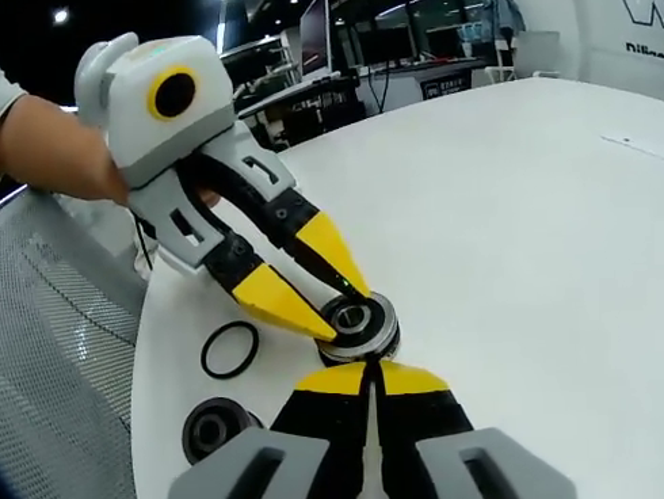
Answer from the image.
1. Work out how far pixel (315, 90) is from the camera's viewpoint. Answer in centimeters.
Around 63.3 cm.
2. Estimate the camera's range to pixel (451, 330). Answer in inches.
Around 5.2 in.
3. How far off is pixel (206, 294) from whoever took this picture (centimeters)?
Around 22.5 cm.
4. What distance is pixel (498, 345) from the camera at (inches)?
Around 4.5 in.
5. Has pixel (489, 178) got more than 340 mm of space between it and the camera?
No.
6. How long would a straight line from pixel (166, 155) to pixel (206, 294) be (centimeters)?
Around 13.2 cm.
